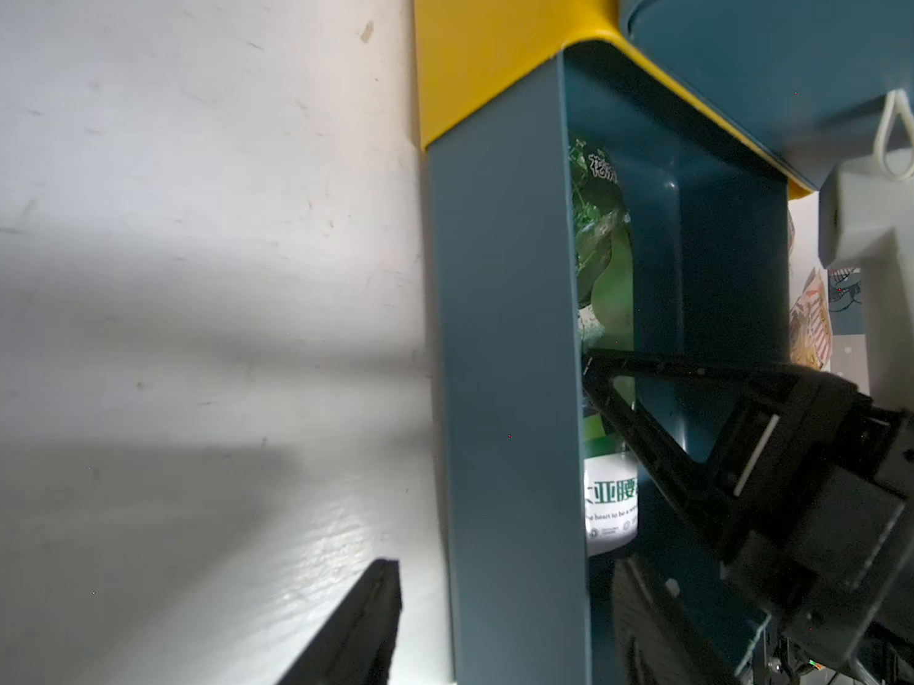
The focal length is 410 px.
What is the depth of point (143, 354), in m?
0.09
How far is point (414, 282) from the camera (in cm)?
13.8
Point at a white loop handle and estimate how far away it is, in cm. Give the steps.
Pixel: (895, 100)
Endpoints: (884, 105), (908, 178)
Span in the image = √((908 - 884)² + (178 - 105)²) = 77 px
True span ≈ 2.0 cm
Depth = focal length × true span / span in the image = 410 × 2.0 / 77 = 10.6 cm
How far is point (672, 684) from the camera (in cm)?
6.6
